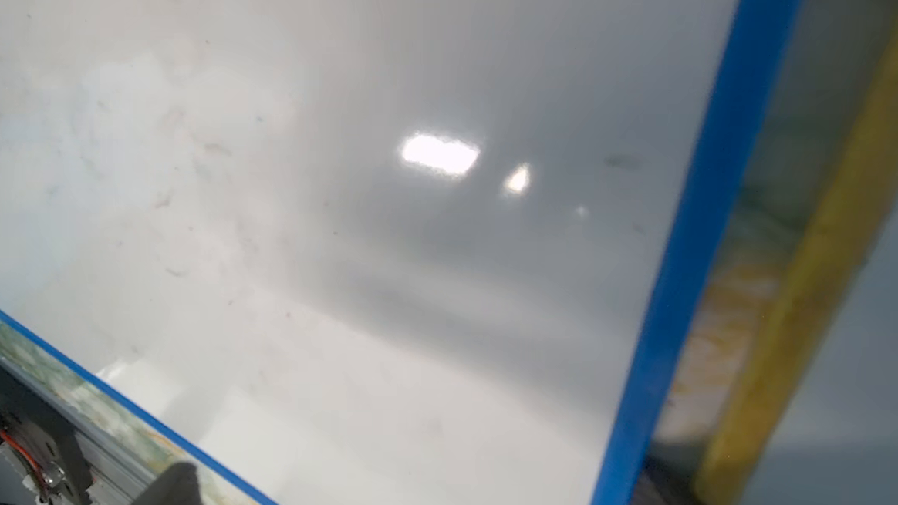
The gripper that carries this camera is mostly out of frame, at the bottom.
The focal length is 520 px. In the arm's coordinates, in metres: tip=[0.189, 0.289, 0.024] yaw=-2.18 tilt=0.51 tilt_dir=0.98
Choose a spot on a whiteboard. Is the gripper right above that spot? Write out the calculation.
Whiteboard: at (292, 25)
Going straight down, the gripper lands at: (441, 411)
Gap right in the image ≈ -0.029 m
Gap up in the image ≈ 0.073 m
Image right, in the arm's axes = (cos(yaw), sin(yaw)) = (cos(-2.18), sin(-2.18)) = (-0.572, -0.820)
Image up, in the arm's axes = (-sin(yaw), cos(yaw)) = (0.820, -0.572)
Move = gap right × image right + gap up × image up = -0.029 × (-0.572, -0.820) + 0.073 × (0.820, -0.572) = (0.076, -0.018) m
Goal = tip + move = (0.189, 0.289) + (0.076, -0.018) = (0.265, 0.271) m
Length of the move = √(0.076² + (-0.018)²) = 0.078 m
Lined up (within 0.02 m)? 0.078 ≥ 0.02, so no
